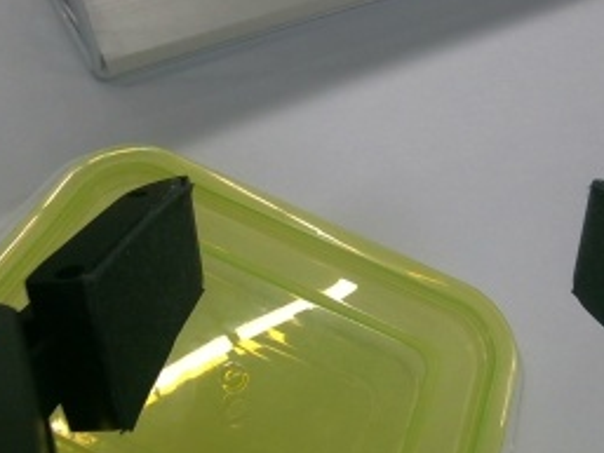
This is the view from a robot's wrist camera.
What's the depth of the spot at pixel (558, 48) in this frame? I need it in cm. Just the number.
29.6

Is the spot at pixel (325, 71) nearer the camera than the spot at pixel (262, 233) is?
Nope

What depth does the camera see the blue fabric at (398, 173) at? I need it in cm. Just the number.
Not in view

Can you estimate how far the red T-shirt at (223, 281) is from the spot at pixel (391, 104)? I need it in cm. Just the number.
No red T-shirt in this image

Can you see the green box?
Yep

